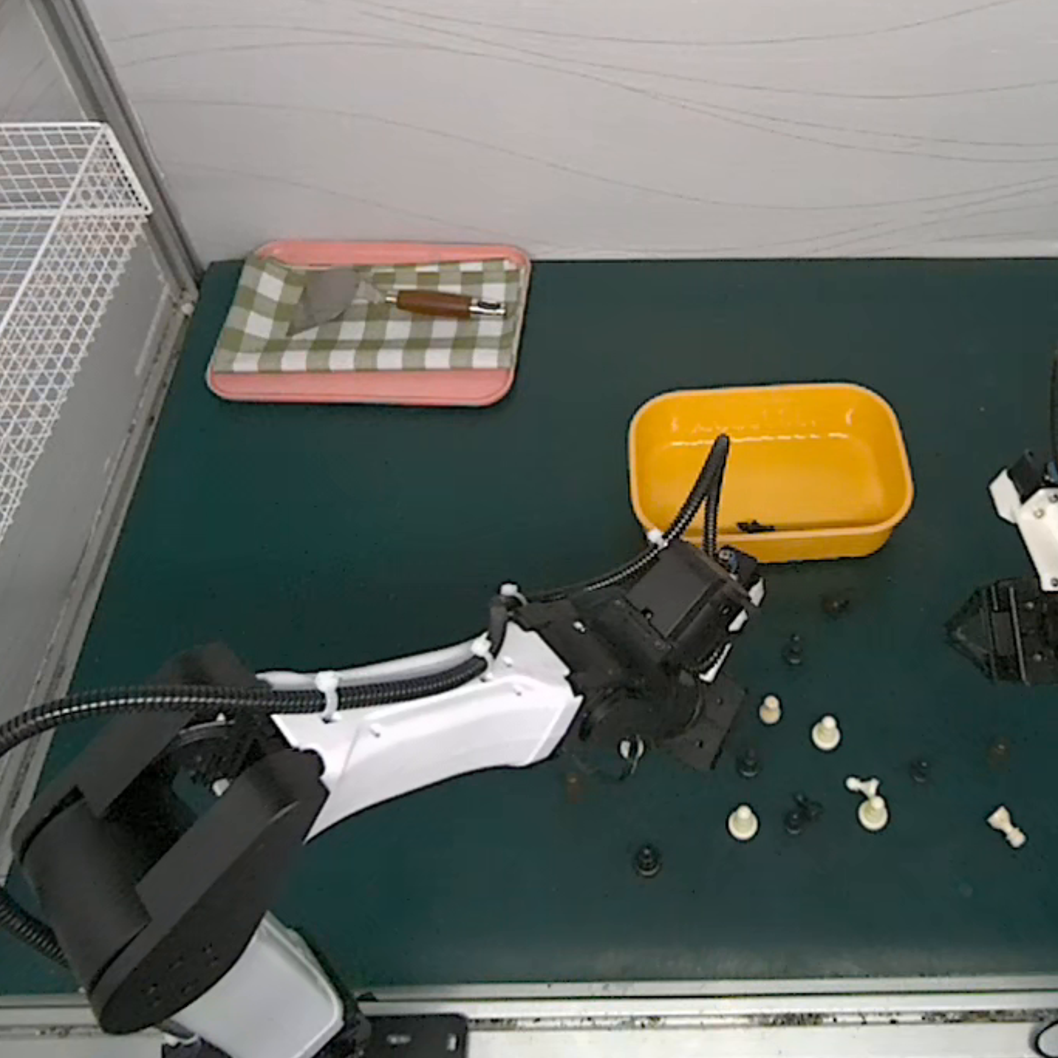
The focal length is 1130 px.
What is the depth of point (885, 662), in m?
0.95
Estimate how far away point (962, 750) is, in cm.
88.7
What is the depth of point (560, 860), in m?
0.83
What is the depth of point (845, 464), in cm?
106.7
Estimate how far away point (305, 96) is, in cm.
106.9
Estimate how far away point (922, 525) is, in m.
0.99
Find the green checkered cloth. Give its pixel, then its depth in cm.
(370, 331), 117.3 cm
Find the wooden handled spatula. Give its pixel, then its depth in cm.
(327, 291), 120.7 cm
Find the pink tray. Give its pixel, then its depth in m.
(307, 387), 1.129 m
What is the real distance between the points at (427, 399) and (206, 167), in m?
0.33
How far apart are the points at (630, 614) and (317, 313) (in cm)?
67.2
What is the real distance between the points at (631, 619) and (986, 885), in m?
0.37
